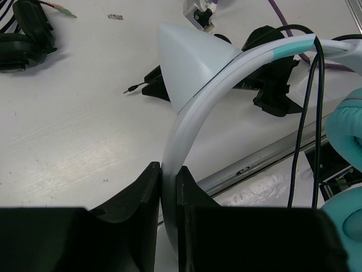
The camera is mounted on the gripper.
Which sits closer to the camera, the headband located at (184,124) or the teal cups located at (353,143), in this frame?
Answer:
the headband
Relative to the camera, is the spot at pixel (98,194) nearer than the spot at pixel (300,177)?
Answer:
yes
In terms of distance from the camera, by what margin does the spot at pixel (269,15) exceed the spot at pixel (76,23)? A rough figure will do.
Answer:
about 8 centimetres
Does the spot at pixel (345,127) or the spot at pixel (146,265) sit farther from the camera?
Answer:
the spot at pixel (345,127)
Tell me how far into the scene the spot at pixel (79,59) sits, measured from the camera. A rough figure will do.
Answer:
about 48 centimetres
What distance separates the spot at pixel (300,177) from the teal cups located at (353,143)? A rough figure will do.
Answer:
about 41 centimetres
